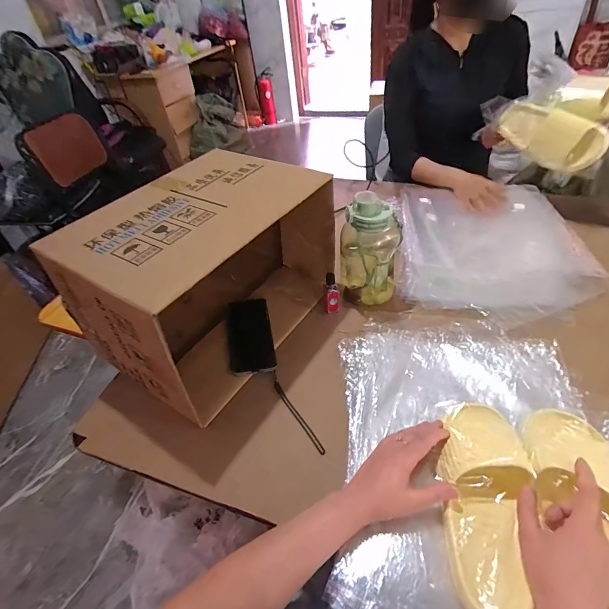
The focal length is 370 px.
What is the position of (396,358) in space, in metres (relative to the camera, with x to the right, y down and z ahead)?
(0.153, 0.089, 0.611)

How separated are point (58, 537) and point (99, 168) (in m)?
1.767

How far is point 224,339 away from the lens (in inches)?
25.90

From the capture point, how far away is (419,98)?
1.035 m

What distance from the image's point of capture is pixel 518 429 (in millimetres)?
530

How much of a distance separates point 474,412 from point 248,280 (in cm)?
46.6

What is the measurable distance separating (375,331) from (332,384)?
4.81 inches

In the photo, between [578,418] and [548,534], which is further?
[578,418]

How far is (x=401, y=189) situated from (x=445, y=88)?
287mm

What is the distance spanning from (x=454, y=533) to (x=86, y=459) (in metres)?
1.370

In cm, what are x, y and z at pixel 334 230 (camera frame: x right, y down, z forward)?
(5.8, -14.4, 71.5)

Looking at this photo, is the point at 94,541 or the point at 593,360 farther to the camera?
the point at 94,541

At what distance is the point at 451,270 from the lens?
756 mm

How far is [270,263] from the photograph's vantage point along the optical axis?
30.56 inches

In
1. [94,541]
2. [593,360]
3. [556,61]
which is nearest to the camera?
[593,360]

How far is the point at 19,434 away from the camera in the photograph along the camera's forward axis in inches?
57.15

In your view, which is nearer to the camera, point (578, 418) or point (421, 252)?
point (578, 418)

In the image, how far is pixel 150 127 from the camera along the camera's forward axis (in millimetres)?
2474

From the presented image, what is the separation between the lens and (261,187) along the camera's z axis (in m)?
0.613

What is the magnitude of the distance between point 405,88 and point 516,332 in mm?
778

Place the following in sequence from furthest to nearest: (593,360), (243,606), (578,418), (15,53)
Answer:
(15,53)
(593,360)
(578,418)
(243,606)

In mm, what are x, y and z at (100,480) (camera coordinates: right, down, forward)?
(-696, 600, 1252)

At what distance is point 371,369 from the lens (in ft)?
1.964
